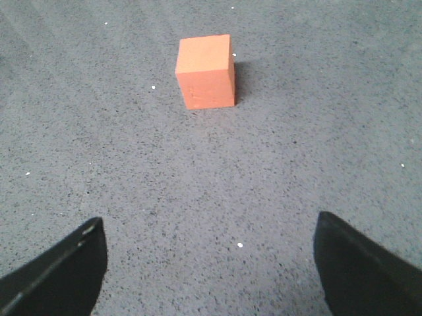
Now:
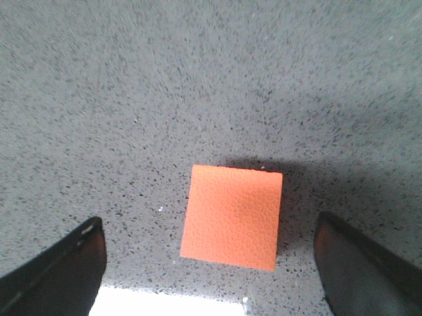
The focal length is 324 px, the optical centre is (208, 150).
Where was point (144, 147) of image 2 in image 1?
[152, 69]
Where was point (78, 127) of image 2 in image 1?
[108, 66]
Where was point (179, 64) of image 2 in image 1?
[172, 31]
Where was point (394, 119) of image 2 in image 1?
[300, 35]
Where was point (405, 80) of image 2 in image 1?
[304, 19]
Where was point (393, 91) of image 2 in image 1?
[298, 24]
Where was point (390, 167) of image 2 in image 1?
[300, 55]
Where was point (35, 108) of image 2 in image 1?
[81, 62]
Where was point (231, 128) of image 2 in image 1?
hidden
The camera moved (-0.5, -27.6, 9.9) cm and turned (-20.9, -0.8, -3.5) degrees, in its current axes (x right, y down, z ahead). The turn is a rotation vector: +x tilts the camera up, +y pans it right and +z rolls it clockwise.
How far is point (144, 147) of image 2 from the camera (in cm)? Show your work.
Match in image 1: (152, 69)
Lens distortion: small
With the camera's turn undone = (152, 69) rotated by (20.9, 0.8, 3.5) degrees = (157, -80)
Disparity in y = -80 - 147 = -227 px
Pixels from centre = -80 - 150 = -230 px
Depth = (focal length · move down - pixels from centre · move ahead) / disparity = (324 · (-27.6) - (-230) · 9.9) / (-227) = (-8942.4 - (-2277)) / (-227) = -6665.4 / (-227) = 29.4 cm
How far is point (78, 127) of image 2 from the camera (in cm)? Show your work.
Match in image 1: (108, 66)
Lens distortion: small
With the camera's turn undone = (108, 66) rotated by (20.9, 0.8, 3.5) degrees = (105, -87)
Disparity in y = -87 - 127 = -214 px
Pixels from centre = -87 - 150 = -237 px
Depth = (focal length · move down - pixels from centre · move ahead) / disparity = (324 · (-27.6) - (-237) · 9.9) / (-214) = (-8942.4 - (-2346.3)) / (-214) = -6596.1 / (-214) = 30.8 cm
